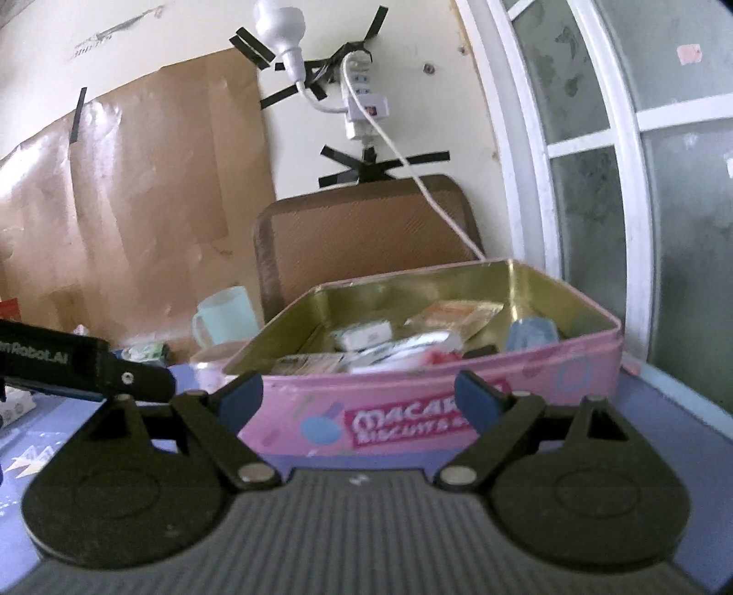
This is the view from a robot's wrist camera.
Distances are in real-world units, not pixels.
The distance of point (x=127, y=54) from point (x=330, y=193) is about 53 centimetres.
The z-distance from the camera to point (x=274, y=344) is 34 centimetres.
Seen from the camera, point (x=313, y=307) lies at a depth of 48 centimetres.
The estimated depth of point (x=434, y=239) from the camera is 53 centimetres.
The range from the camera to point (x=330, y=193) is 53 centimetres.
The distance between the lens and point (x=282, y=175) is 53 centimetres.
